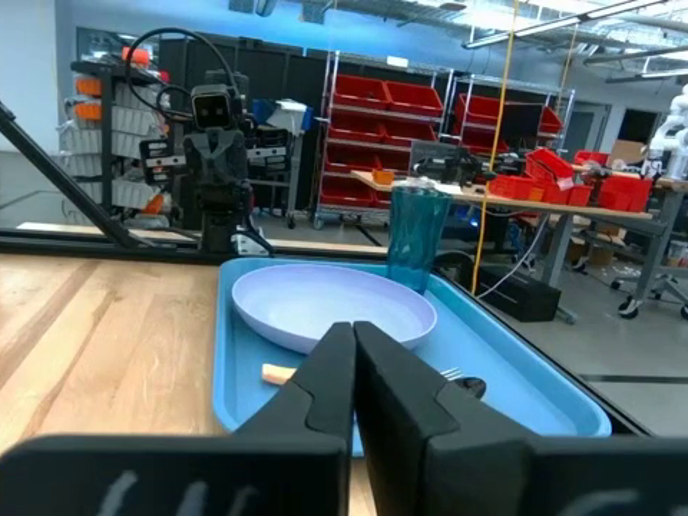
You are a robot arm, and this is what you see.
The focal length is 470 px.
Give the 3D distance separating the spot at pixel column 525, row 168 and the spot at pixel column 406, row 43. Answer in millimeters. 2490 millimeters
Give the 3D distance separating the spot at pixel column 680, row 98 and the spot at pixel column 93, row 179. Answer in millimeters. 3233 millimeters
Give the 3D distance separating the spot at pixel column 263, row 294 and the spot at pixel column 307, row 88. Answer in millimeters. 3569 millimeters
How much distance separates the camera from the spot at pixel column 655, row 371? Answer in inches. 97.1 inches
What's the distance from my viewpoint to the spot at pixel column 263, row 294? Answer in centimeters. 58.0 centimeters
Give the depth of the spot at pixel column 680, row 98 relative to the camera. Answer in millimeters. 2802 millimeters
